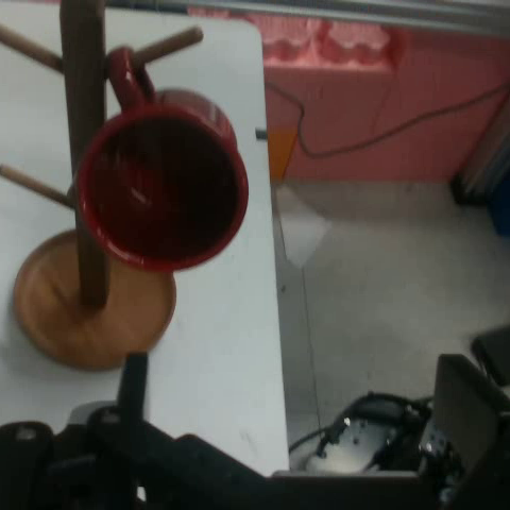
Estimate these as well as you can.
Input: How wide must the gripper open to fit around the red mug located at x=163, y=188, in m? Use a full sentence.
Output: The width across the red mug located at x=163, y=188 works out to 0.091 m.
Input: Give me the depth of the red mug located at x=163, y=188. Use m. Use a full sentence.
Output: Judging by eye, the red mug located at x=163, y=188 is 0.457 m from the camera.
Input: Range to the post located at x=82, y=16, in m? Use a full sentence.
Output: From where the picture was taken, the post located at x=82, y=16 is about 0.331 m away.
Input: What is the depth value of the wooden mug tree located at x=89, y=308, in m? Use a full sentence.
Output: The camera is separated from the wooden mug tree located at x=89, y=308 by 0.587 m.
